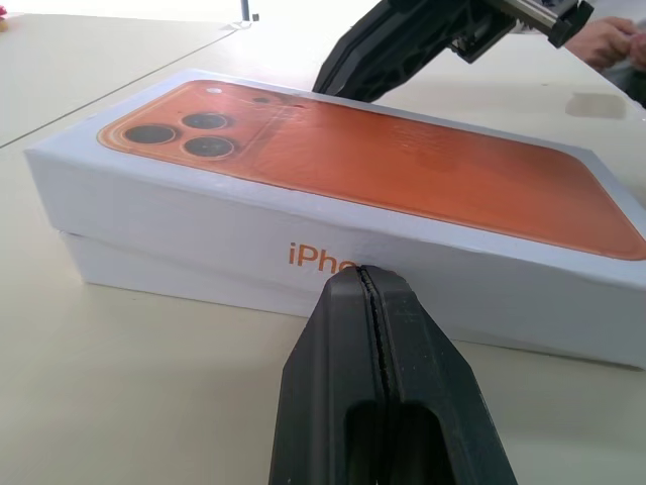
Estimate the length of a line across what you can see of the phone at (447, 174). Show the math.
Real size ≈ 15.6 cm
Edge pixels: (139, 109), (621, 211)
Apparent size = √((621 − 139)² + (211 − 109)²) = 493 px
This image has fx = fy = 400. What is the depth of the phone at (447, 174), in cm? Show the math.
Depth = focal length × real size ÷ apparent size = 400 × 15.6 ÷ 493 = 12.7 cm
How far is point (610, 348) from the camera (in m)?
0.109
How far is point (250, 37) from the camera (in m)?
0.479
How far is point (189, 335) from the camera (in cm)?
11.5
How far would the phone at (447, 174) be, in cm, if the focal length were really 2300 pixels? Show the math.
Depth = focal length × real size ÷ apparent size = 2300 × 15.6 ÷ 493 = 72.8 cm
